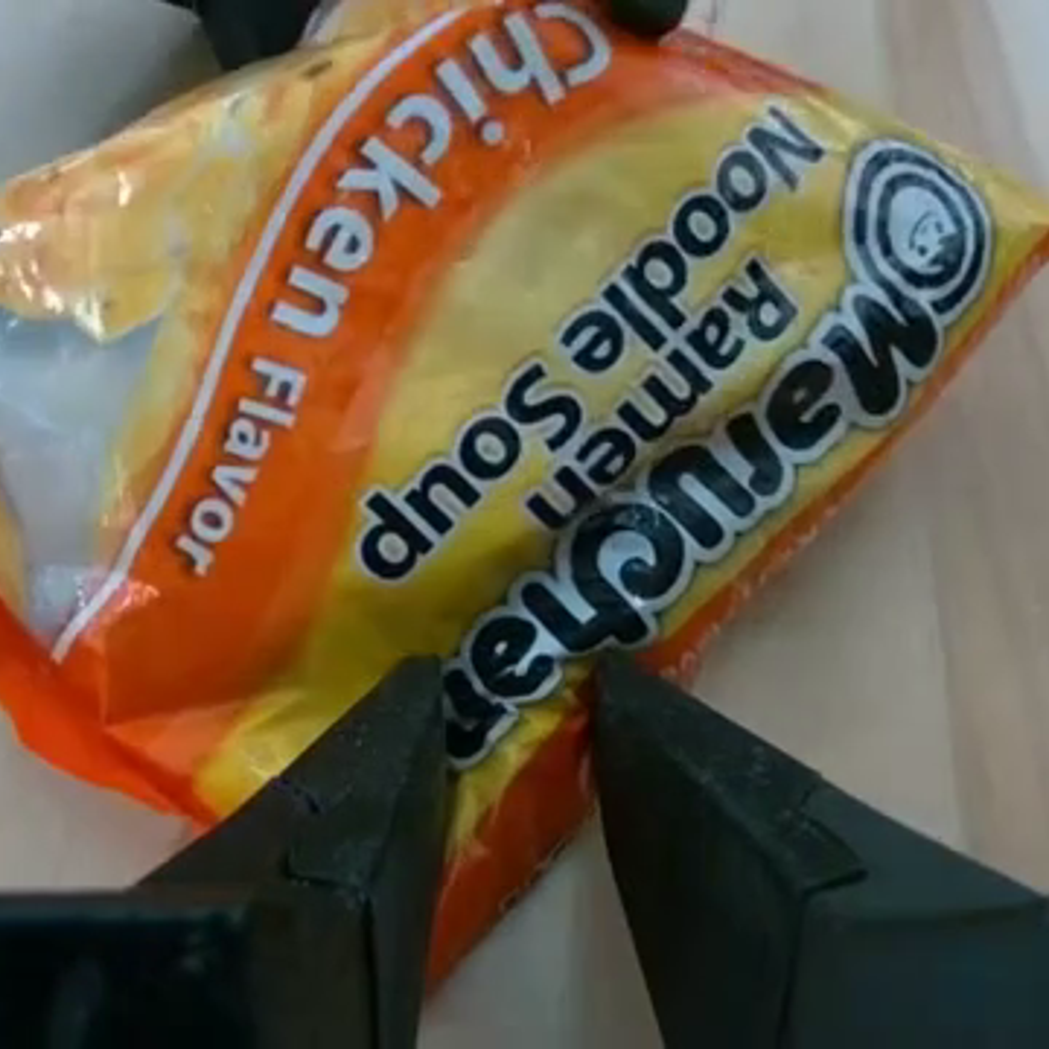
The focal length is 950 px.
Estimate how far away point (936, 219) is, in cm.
11.9
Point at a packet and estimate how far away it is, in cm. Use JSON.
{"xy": [415, 362], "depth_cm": 10.5}
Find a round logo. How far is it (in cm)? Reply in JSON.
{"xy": [922, 249], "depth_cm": 11.8}
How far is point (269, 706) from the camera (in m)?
0.103
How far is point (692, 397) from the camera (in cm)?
11.0
